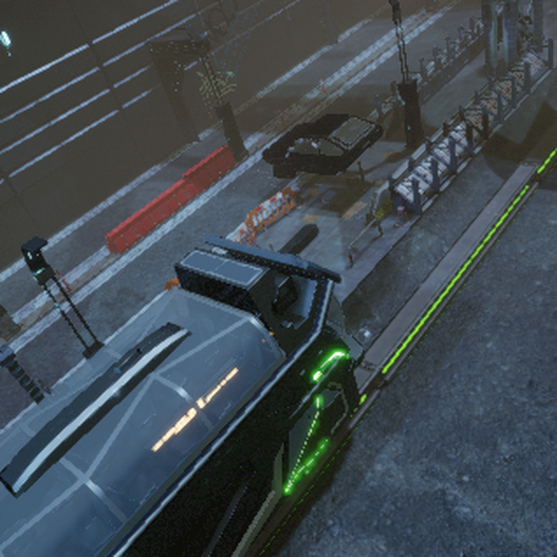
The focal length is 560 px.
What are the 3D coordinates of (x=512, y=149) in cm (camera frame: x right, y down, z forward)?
(851, -464, 2070)

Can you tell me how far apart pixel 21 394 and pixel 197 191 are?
1080cm

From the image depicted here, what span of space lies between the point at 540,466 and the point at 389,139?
14576 mm

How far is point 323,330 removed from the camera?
998 centimetres

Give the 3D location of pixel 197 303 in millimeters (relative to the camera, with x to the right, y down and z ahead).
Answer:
(-1540, 502, 10553)

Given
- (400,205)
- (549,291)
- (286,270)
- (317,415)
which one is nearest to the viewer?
(286,270)

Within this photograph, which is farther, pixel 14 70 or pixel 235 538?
pixel 14 70

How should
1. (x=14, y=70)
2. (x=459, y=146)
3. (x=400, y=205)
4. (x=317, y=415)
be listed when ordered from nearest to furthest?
(x=317, y=415), (x=400, y=205), (x=459, y=146), (x=14, y=70)

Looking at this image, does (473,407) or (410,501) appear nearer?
(410,501)

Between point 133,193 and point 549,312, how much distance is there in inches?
710

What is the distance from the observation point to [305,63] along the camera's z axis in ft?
108

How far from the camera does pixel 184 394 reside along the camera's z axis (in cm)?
820

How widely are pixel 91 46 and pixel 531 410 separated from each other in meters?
21.8

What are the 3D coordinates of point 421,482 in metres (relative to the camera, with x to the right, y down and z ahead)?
(3.07, 4.41, 11.86)

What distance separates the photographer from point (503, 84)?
21.9 meters

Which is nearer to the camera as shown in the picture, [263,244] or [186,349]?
[186,349]

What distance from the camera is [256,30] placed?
99.5 feet

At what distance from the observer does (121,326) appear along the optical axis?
17615 mm

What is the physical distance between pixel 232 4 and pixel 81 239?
14.5m

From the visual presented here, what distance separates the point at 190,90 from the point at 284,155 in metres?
10.8

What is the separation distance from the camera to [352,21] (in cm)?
3632

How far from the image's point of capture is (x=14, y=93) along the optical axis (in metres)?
22.0

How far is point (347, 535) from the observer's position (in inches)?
448
